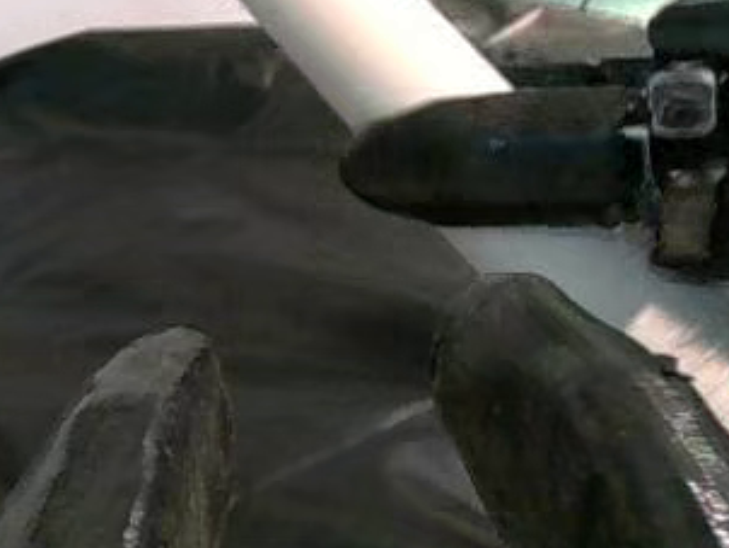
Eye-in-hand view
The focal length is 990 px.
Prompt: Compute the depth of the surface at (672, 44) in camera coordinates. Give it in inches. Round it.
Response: 8 inches.

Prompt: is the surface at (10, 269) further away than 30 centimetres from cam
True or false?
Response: True.

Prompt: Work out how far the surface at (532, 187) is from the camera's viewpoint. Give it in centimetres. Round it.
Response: 21 centimetres.

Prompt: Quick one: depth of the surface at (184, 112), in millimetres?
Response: 522 millimetres.

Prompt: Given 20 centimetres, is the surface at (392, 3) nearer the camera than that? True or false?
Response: False.

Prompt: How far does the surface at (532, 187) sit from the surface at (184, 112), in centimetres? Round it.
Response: 34 centimetres.

